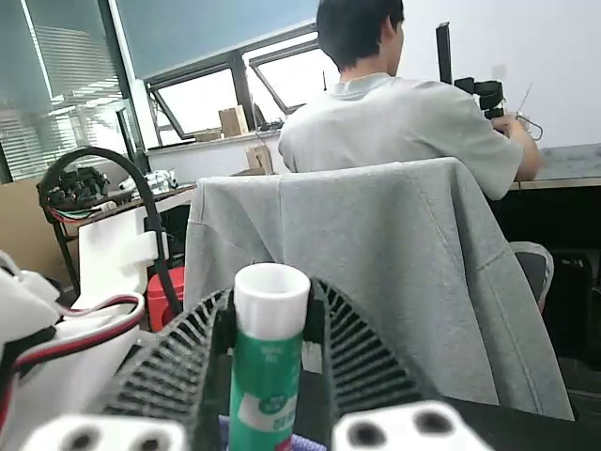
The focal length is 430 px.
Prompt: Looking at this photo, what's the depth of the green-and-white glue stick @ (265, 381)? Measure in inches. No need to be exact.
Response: Roughly 5 inches from the viewpoint.

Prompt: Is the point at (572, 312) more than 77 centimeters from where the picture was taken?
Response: Yes.

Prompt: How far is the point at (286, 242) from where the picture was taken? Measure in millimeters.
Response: 630 millimeters.

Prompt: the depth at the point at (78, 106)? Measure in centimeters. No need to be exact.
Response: 314 centimeters.

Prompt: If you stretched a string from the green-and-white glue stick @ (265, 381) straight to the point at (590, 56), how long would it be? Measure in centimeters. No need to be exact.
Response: The distance is about 196 centimeters.

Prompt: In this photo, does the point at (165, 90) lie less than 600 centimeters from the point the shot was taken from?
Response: Yes.

